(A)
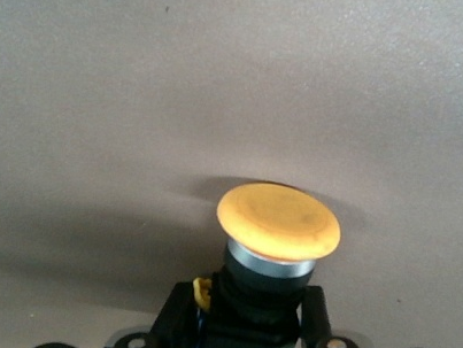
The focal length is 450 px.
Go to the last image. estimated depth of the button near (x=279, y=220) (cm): 13
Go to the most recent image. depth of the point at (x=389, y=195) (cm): 16
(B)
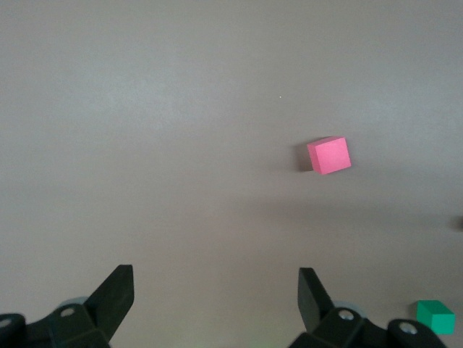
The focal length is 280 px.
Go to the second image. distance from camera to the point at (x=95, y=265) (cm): 65
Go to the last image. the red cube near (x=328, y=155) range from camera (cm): 54
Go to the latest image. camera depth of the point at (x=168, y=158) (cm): 61
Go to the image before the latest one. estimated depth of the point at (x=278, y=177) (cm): 15
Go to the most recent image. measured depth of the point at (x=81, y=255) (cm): 65
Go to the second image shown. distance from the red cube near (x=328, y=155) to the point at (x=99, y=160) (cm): 48
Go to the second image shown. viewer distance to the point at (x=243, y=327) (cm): 68
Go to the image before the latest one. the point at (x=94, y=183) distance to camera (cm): 15
